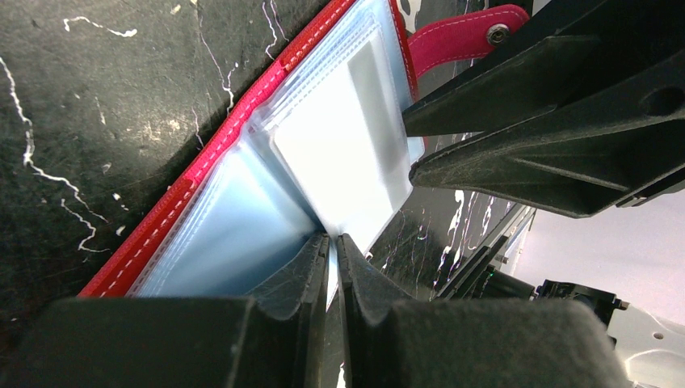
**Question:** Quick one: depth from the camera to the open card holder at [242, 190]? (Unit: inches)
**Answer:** 4.3 in or so.

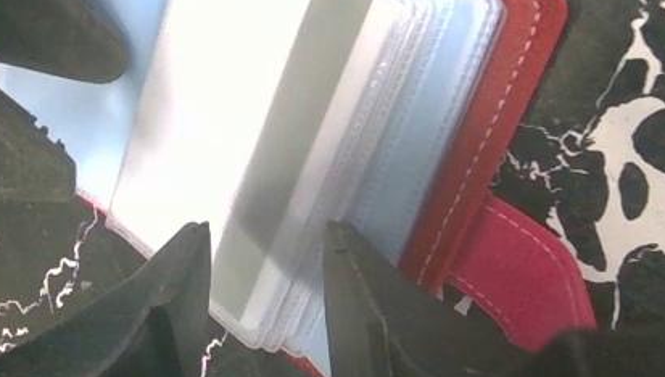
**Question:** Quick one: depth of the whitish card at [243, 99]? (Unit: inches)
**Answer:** 6.1 in or so.

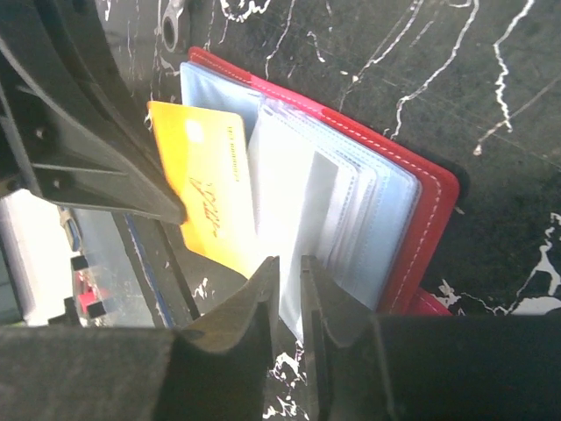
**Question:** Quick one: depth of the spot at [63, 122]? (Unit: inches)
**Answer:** 7.5 in or so.

